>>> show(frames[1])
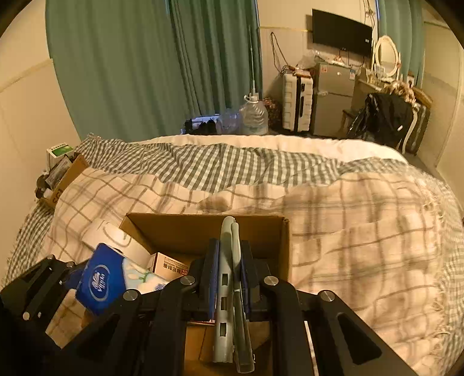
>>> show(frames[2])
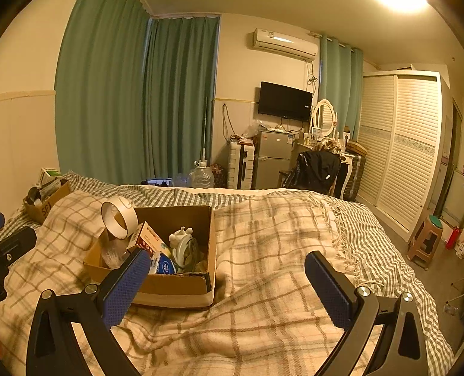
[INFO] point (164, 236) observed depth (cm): 40.8
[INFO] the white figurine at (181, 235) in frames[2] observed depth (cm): 36.8
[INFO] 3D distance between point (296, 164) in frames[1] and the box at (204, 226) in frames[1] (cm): 26.9
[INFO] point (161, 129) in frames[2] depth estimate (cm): 224.2
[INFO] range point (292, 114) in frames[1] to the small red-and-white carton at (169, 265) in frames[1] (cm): 180.9
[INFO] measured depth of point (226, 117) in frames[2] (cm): 226.0
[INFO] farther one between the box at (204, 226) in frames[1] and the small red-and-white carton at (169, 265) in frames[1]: box
